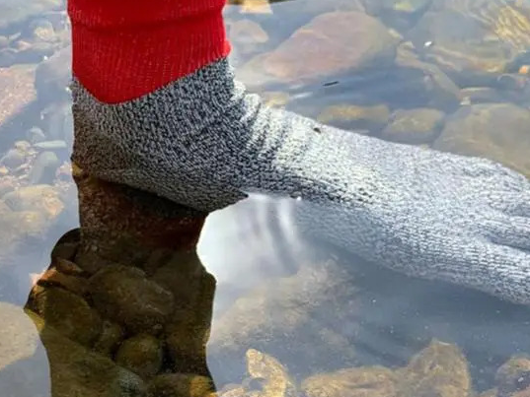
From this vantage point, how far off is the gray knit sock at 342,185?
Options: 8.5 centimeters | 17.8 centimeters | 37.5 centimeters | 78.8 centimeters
78.8 centimeters
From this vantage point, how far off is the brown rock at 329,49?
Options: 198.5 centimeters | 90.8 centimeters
90.8 centimeters
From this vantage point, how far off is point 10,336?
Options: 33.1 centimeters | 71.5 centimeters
71.5 centimeters
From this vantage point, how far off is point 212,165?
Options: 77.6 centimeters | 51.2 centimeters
77.6 centimeters
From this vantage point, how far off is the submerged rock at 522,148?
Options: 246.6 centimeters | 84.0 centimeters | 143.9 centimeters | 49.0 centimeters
84.0 centimeters
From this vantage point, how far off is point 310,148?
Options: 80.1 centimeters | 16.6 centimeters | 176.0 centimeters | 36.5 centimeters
80.1 centimeters
